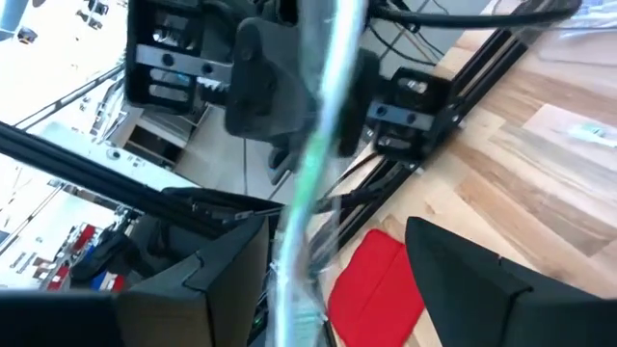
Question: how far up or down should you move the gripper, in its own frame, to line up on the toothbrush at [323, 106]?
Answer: up 1.6 in

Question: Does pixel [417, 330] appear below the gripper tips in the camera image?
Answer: yes

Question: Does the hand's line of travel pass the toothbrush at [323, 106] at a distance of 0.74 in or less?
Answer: no

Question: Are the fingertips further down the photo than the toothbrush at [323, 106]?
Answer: yes

